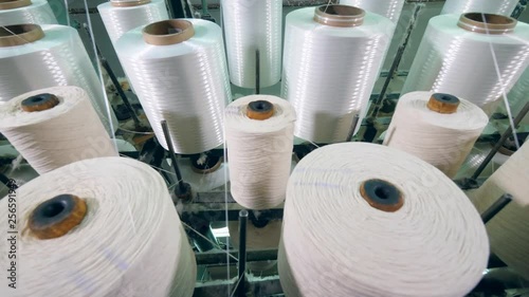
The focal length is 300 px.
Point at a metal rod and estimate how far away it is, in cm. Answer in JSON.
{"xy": [396, 60], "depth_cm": 65.1}
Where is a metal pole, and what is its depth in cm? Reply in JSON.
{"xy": [172, 155], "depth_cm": 54.7}
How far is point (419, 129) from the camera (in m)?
0.469
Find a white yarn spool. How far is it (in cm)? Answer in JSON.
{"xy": [374, 234], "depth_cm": 32.2}
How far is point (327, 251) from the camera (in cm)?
31.7
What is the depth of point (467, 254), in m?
0.318
